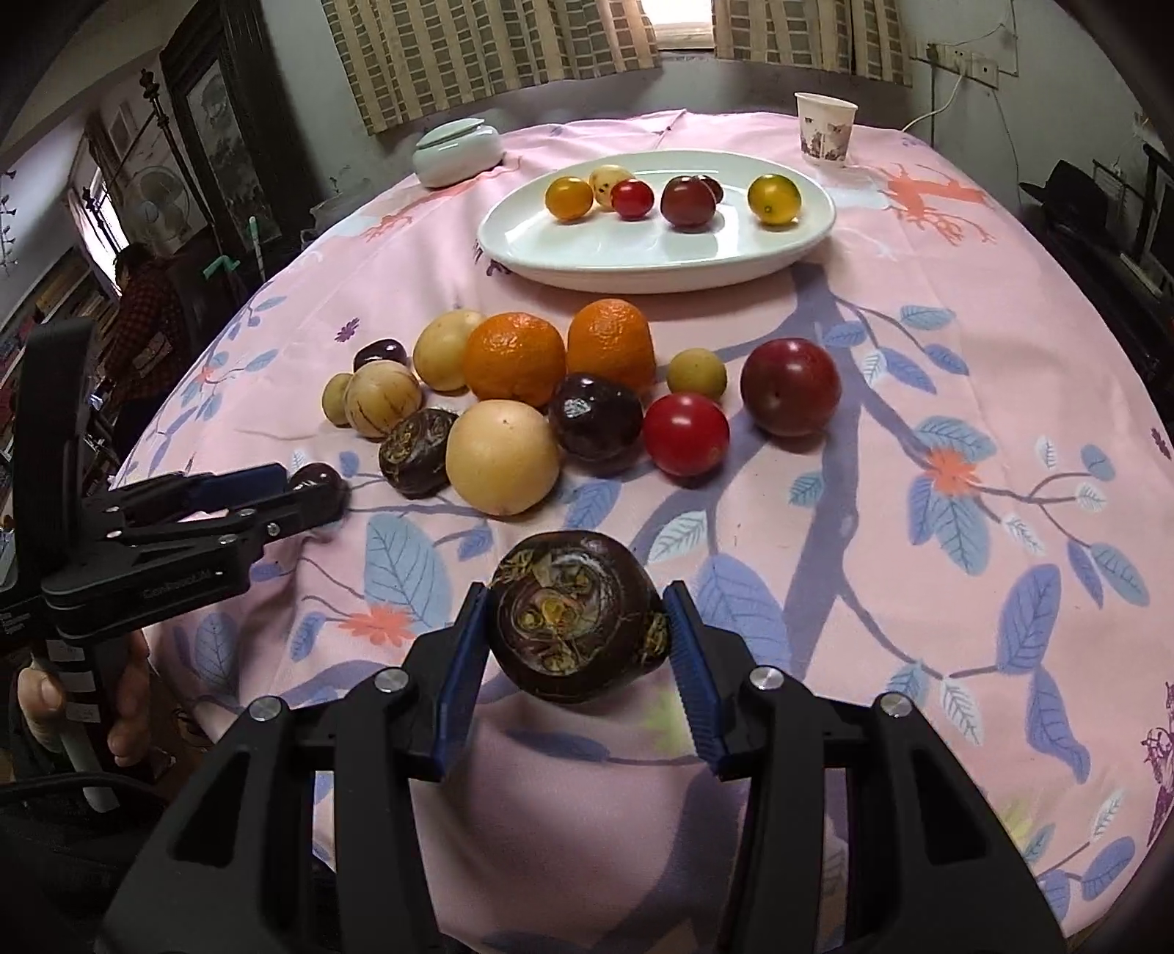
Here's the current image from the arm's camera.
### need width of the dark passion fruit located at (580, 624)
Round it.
4 centimeters

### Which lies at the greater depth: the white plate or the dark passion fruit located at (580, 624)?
the white plate

